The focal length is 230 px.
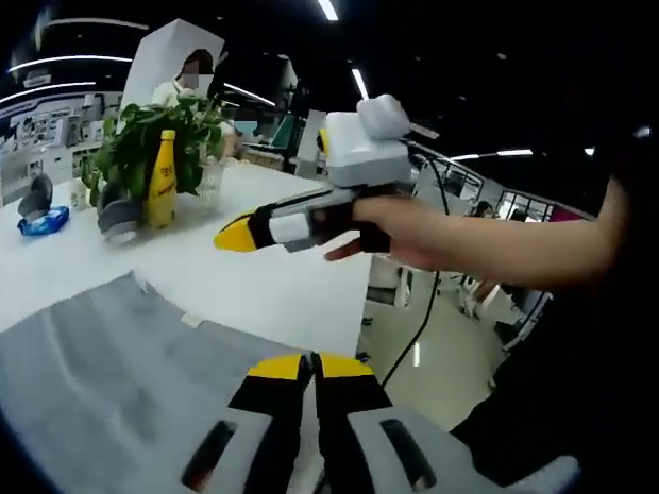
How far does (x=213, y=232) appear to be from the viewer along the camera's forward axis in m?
0.449

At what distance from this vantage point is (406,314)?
180.3 centimetres

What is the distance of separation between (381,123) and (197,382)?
28.4 cm

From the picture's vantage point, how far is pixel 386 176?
16.6 centimetres

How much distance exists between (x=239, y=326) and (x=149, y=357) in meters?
0.125

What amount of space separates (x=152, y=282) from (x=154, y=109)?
0.402 m

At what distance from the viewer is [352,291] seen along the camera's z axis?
0.416 meters

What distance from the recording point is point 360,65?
2.787 m

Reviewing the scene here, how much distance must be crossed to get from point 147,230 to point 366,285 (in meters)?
0.485

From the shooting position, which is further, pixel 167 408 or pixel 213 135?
pixel 213 135

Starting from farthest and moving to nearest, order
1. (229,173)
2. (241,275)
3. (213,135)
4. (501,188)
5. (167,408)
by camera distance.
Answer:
1. (501,188)
2. (229,173)
3. (213,135)
4. (241,275)
5. (167,408)

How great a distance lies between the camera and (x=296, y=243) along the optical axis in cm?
18.7

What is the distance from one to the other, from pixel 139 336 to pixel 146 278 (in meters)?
0.114

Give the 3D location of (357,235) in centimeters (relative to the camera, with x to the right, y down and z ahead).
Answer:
(9.0, -3.7, 71.5)

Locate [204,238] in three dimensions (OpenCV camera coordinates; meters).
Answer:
(-0.258, -0.019, 0.415)

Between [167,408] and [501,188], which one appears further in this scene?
[501,188]

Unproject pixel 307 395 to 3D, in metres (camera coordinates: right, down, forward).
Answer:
(-0.021, 0.157, 0.200)

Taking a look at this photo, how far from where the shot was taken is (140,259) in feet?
0.927

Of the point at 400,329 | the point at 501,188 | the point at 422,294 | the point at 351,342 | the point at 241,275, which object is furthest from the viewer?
the point at 501,188

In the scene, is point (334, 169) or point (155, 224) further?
point (155, 224)

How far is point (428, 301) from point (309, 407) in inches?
89.08

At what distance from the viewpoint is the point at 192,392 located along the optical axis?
0.505ft

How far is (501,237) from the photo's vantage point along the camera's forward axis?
5.94 inches
